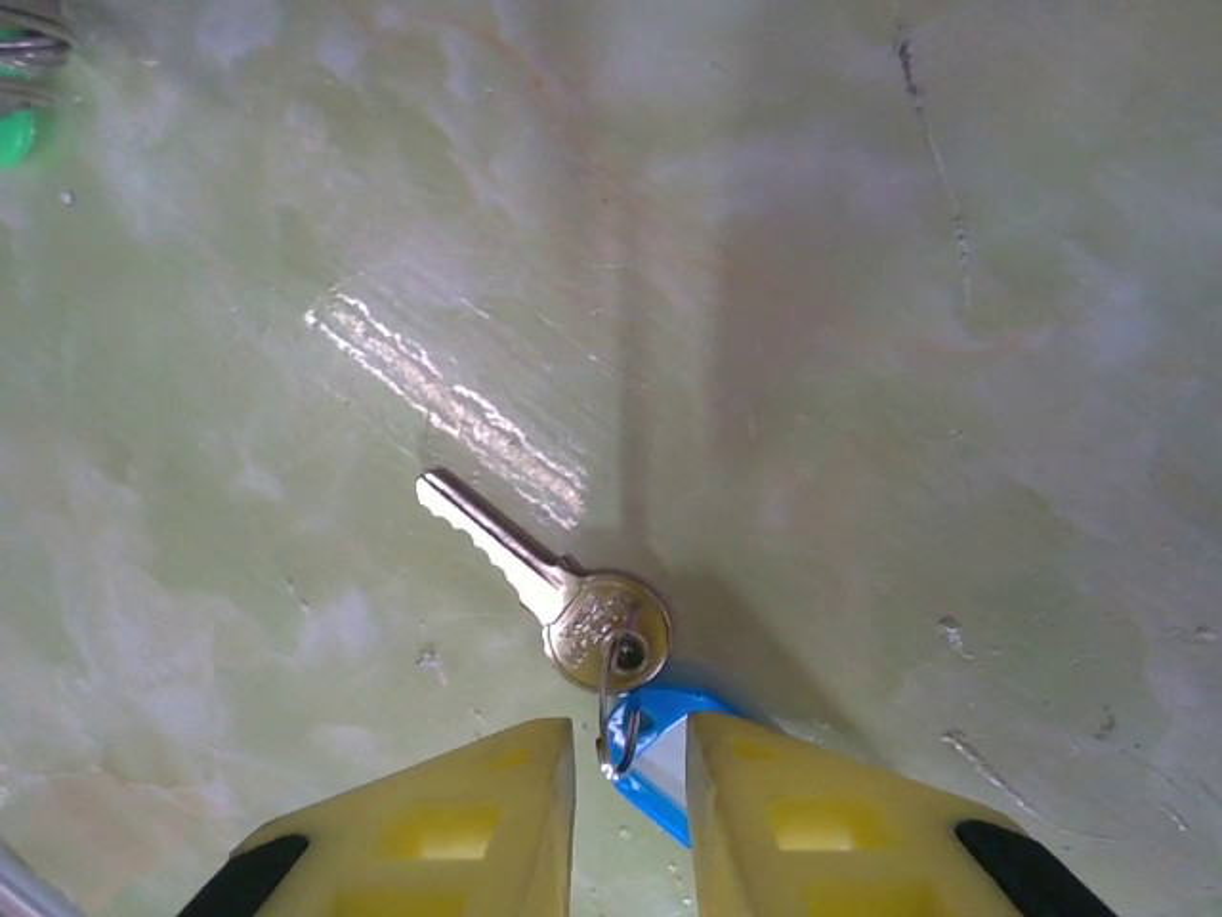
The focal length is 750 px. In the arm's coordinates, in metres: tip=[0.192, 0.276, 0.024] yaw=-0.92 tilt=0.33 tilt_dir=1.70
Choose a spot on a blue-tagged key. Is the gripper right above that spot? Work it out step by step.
Blue-tagged key: pixel (545, 574)
Spot straight below the gripper: (652, 700)
Offset right in the picture: about -0.016 m
Offset up in the picture: about 0.017 m
Picture right, in the arm's axes = (cos(yaw), sin(yaw)) = (cos(-0.92), sin(-0.92)) = (0.606, -0.796)
Picture up, in the arm's axes = (-sin(yaw), cos(yaw)) = (0.796, 0.606)
Move = offset right * picture right + offset up * picture up = -0.016 * (0.606, -0.796) + 0.017 * (0.796, 0.606) = (0.004, 0.023) m
New position = tip + move = (0.192, 0.276) + (0.004, 0.023) = (0.196, 0.299) m
Distance to move = sqrt(0.004^2 + 0.023^2) = 0.023 m
Lined up (within 0.02 m)? 0.023 >= 0.02, so no
